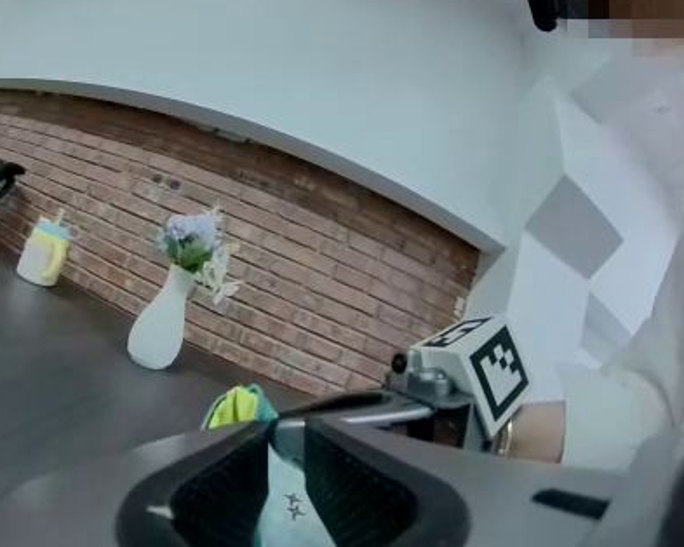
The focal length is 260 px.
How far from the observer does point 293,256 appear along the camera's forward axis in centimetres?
79.6

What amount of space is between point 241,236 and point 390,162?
503mm

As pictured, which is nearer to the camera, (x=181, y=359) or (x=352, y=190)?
(x=181, y=359)

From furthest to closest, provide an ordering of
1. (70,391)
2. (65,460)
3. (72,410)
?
(70,391) → (72,410) → (65,460)

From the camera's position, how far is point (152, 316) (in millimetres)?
399

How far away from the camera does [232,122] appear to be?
70.7cm

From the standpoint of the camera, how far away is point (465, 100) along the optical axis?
0.925 m

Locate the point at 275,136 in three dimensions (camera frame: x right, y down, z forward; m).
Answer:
(-0.183, -0.414, 0.729)

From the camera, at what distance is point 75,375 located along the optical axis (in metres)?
0.227

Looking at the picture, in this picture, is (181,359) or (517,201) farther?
(517,201)

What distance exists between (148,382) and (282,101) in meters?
0.821

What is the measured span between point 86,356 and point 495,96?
61.43 inches

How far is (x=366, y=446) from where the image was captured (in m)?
0.073

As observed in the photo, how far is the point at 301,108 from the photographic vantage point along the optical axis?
73.2 centimetres

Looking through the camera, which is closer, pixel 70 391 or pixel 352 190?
pixel 70 391

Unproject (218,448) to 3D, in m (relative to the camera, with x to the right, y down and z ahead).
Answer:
(-0.039, 0.059, 0.070)

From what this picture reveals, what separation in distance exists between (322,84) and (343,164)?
293 mm

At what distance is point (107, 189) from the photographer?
0.666 metres

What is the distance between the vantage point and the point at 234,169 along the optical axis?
0.790 m

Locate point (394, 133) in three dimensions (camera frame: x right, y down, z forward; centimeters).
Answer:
(17.5, -44.0, 80.0)

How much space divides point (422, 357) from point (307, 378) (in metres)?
0.613

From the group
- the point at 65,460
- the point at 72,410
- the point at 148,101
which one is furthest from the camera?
the point at 148,101

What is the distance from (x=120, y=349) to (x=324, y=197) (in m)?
0.716
